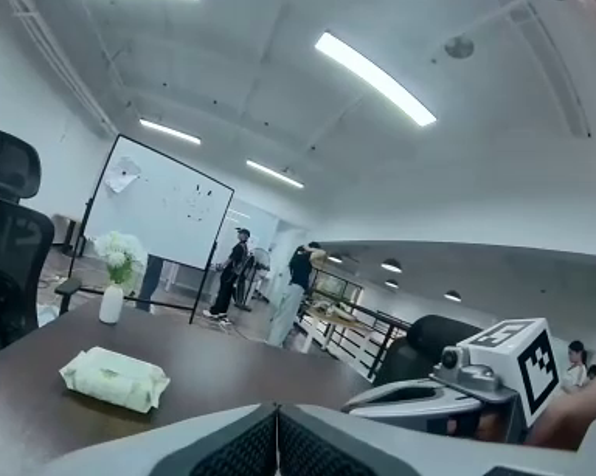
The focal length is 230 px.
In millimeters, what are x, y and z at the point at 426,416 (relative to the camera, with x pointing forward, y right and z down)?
(126, 95, 120)

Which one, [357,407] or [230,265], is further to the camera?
[230,265]

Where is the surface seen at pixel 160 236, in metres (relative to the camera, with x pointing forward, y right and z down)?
(1.906, -1.216, -0.052)

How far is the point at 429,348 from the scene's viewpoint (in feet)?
2.655

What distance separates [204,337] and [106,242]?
473 mm

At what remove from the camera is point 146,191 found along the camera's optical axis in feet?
5.914

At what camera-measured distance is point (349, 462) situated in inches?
2.03

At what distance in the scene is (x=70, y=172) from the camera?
3410 millimetres

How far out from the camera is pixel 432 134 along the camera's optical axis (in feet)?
10.774

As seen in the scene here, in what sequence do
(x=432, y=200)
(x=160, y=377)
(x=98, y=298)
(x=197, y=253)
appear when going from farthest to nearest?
(x=432, y=200)
(x=197, y=253)
(x=98, y=298)
(x=160, y=377)

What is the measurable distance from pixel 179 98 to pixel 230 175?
1925 mm

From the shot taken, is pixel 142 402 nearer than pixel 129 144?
Yes

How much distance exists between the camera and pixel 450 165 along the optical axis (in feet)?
10.584

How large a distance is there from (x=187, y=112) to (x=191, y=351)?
5.313 metres

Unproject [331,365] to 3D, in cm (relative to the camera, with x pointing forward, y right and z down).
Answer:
(99.1, 16.9, 58.9)

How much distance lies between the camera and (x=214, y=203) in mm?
2281

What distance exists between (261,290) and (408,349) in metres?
4.934

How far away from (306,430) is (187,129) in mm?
5585

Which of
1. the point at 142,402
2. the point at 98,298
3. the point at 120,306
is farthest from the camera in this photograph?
the point at 98,298

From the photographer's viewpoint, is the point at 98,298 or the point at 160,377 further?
the point at 98,298

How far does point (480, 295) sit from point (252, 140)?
541.8 cm

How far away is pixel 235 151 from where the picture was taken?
5.095m

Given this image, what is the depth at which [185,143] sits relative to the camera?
462.8 centimetres
